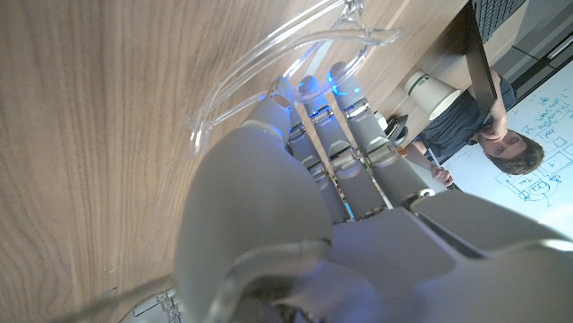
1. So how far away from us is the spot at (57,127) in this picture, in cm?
Around 17.5 cm.
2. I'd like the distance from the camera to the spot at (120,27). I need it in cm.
It's roughly 15.1 cm from the lens.
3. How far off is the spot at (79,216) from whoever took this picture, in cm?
Depth: 25.1 cm.
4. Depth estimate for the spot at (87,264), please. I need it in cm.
It's 32.4 cm away.
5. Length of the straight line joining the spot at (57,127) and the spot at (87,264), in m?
Somewhere around 0.261 m.
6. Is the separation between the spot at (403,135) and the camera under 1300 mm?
Yes
